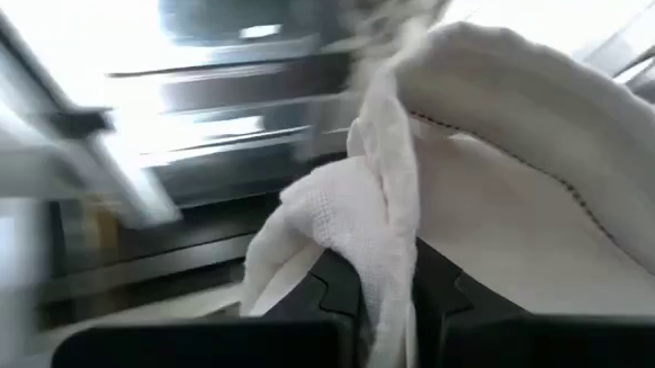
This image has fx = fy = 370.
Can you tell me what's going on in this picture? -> A dark gripper at the bottom of the view has a piece of white cloth with a line of dark stitching, in front of a blurry grey and black background.
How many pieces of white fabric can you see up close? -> There is one piece of white fabric up close.
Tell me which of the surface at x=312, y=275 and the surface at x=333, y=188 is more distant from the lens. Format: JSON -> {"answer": "surface at x=333, y=188"}
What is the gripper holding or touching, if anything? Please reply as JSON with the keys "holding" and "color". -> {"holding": "cloth", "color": "white"}
